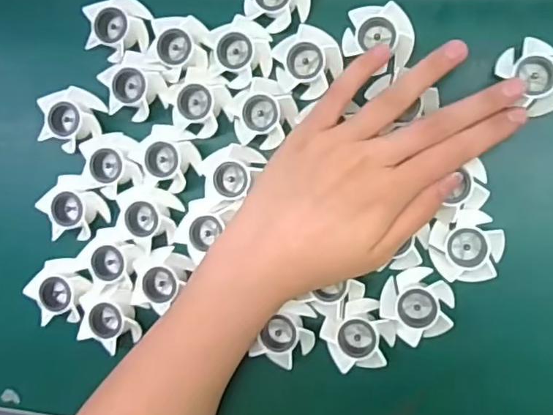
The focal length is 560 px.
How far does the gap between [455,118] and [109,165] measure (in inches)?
8.62

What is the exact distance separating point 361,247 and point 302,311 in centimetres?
7.6

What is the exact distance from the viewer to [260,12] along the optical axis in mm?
335

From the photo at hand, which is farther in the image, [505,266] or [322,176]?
[505,266]

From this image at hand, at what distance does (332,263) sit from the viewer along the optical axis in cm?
30.1

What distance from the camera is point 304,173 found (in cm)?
29.5

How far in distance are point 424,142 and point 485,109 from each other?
0.038 meters

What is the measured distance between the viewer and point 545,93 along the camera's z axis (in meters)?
0.297

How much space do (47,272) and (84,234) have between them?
32mm

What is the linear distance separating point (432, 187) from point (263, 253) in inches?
3.84

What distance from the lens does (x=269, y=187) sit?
30.8 cm

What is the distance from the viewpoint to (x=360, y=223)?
0.293 m

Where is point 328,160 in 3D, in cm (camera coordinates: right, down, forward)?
(2.8, -2.5, 29.4)

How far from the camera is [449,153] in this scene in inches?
11.42

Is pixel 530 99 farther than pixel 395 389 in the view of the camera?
No

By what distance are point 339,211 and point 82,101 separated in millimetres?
192

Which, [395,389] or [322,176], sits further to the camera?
[395,389]

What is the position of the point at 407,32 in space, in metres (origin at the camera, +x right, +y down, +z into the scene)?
(0.077, -0.102, 0.314)

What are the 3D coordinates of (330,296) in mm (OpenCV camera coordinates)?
(33, 52, 336)

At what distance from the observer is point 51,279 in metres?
0.383

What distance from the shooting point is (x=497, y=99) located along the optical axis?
11.54 inches
